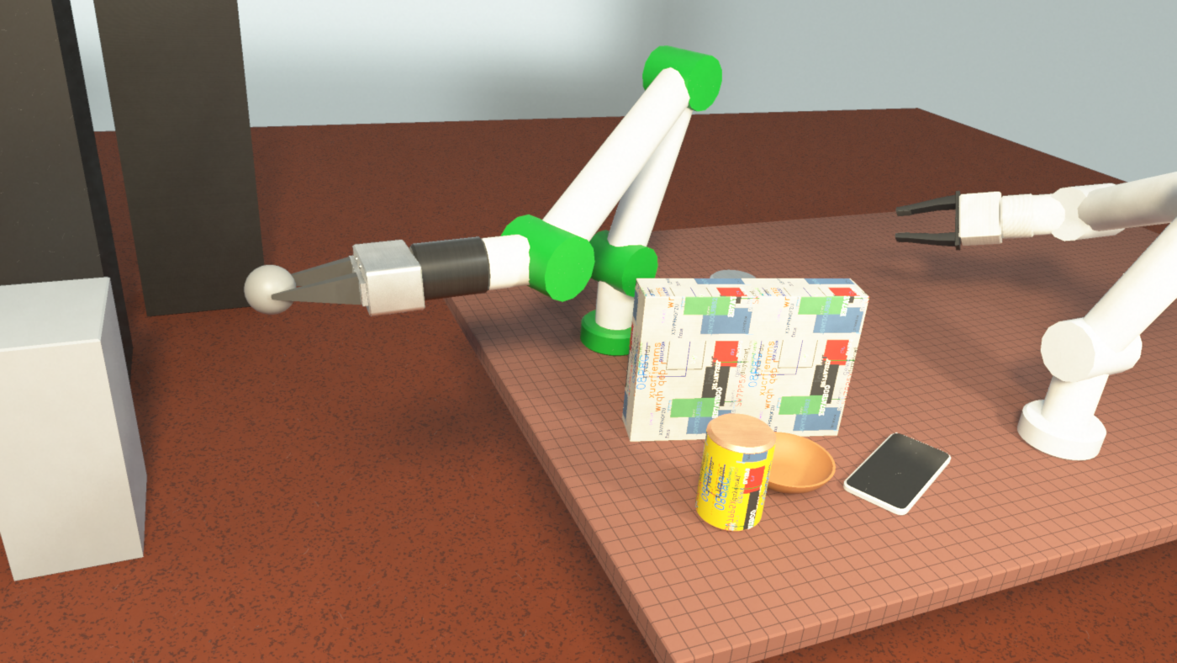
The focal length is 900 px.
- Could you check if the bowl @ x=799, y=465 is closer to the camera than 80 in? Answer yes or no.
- yes
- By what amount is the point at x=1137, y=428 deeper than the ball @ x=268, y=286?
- 13.5 in
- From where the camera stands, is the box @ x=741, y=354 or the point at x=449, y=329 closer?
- the box @ x=741, y=354
